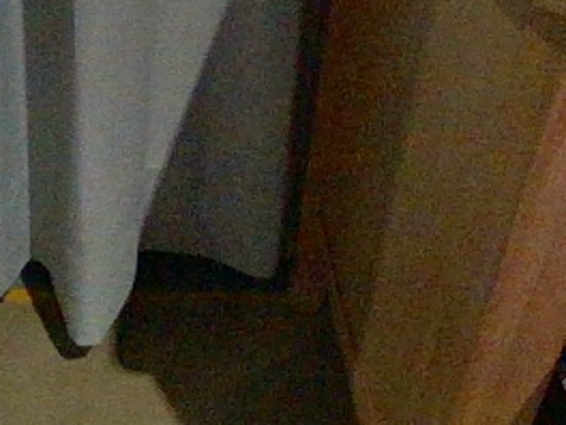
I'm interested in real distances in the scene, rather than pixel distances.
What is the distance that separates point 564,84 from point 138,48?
39.1cm

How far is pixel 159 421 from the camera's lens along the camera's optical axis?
75.4 cm

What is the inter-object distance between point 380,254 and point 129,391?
1.112ft

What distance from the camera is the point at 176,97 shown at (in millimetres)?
722

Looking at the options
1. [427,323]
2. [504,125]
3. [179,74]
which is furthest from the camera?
[179,74]

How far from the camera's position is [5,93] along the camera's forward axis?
0.649 metres

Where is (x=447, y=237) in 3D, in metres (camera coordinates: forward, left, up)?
(0.416, -0.075, -0.011)

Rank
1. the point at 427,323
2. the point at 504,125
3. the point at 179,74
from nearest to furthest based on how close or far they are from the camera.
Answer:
1. the point at 504,125
2. the point at 427,323
3. the point at 179,74

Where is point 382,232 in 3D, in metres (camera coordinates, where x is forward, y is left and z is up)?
(0.536, -0.058, -0.011)

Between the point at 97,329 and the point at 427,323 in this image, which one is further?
the point at 97,329

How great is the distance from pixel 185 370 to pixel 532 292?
50.5 centimetres

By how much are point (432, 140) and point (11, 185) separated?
1.321 ft

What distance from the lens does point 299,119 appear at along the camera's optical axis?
2.554ft

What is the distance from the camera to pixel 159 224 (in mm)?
810

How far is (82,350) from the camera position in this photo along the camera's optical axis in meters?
0.808

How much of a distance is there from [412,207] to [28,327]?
0.483 m

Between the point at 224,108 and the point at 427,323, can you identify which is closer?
the point at 427,323

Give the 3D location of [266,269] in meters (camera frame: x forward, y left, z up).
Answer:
(0.812, 0.017, -0.052)

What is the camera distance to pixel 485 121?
364 mm

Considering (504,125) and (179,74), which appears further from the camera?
(179,74)

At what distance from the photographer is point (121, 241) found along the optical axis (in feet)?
2.360

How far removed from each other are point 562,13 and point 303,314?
0.633 metres

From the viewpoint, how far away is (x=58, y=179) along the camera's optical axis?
0.692m
